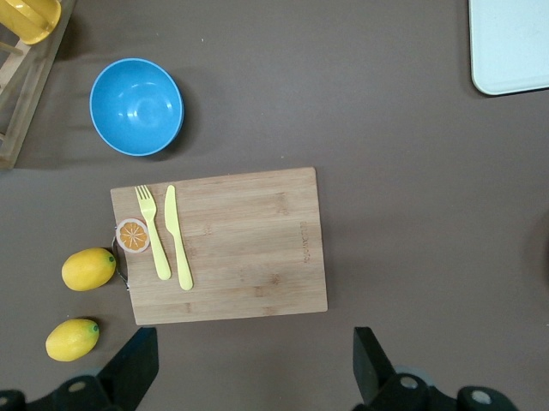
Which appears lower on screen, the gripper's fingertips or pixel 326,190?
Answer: The gripper's fingertips.
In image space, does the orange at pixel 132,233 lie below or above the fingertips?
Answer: Above.
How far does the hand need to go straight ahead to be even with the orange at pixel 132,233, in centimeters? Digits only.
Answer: 37.5
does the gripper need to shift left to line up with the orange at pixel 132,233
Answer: Yes.
